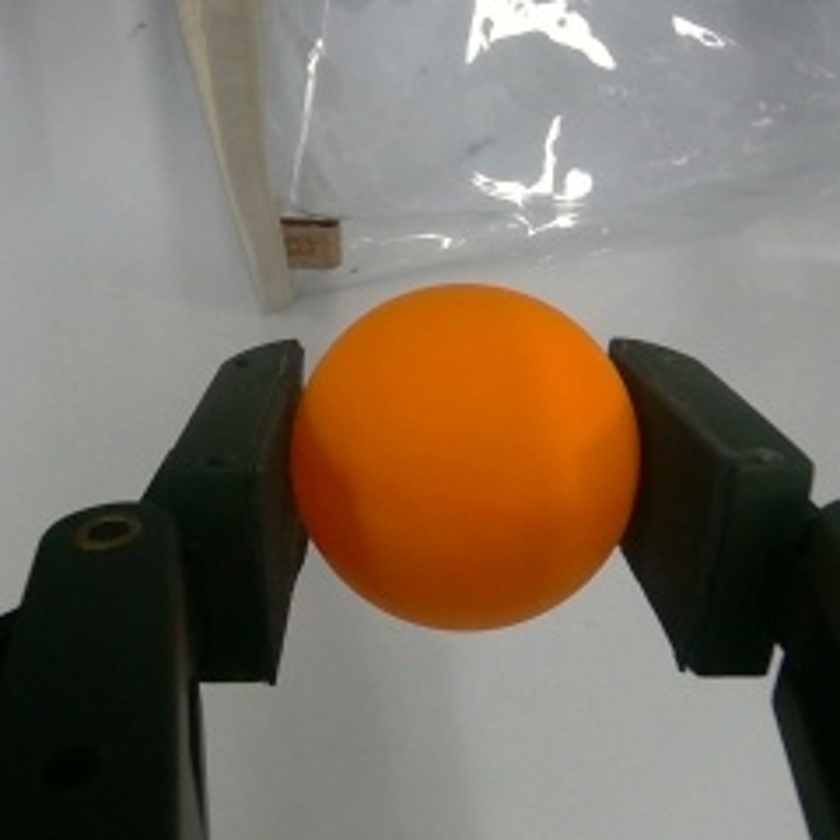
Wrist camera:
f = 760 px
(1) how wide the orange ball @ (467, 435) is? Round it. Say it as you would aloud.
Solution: four centimetres
